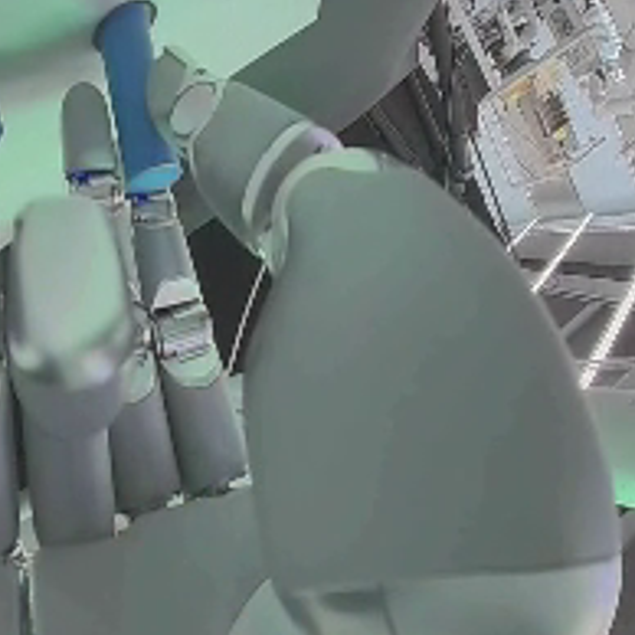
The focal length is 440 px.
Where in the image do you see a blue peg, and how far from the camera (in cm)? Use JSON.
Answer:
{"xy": [135, 90], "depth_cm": 11.2}

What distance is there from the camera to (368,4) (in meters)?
0.252

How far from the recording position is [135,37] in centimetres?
10.9

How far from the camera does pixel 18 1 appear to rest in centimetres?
8.1

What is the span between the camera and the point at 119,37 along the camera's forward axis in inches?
4.24

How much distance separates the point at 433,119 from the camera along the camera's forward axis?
0.715m

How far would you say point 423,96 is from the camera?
2.334ft

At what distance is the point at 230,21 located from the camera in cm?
16.9

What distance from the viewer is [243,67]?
0.224 metres
